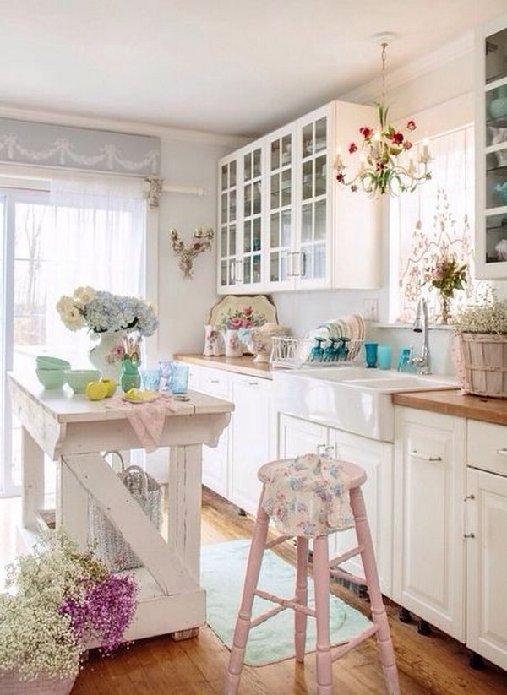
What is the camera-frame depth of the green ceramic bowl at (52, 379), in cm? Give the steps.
Opposite edges: (37, 378), (65, 378)
True size across the view ≈ 11.3 cm
Size in pixels = 65 - 37 = 28 px
Focal length ≈ 660 px
Depth = focal length · true size / size in pixels = 660 · 11.3 / 28 = 266.4 cm
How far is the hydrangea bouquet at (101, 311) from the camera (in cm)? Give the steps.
Opposite edges: (56, 305), (157, 322)
True size across the view ≈ 39.7 cm
Size in pixels = √((157 - 56)² + (322 - 305)²) = 102 px
Depth = focal length · true size / size in pixels = 660 · 39.7 / 102 = 256.9 cm
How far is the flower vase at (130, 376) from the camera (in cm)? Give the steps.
Opposite edges: (127, 356), (126, 392)
True size across the view ≈ 13.9 cm
Size in pixels = √((127 - 126)² + (392 - 356)²) = 36 px
Depth = focal length · true size / size in pixels = 660 · 13.9 / 36 = 254.8 cm
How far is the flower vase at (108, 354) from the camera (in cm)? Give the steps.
Opposite edges: (120, 330), (115, 383)
True size across the view ≈ 21.4 cm
Size in pixels = √((120 - 115)² + (383 - 330)²) = 53 px
Depth = focal length · true size / size in pixels = 660 · 21.4 / 53 = 266.5 cm
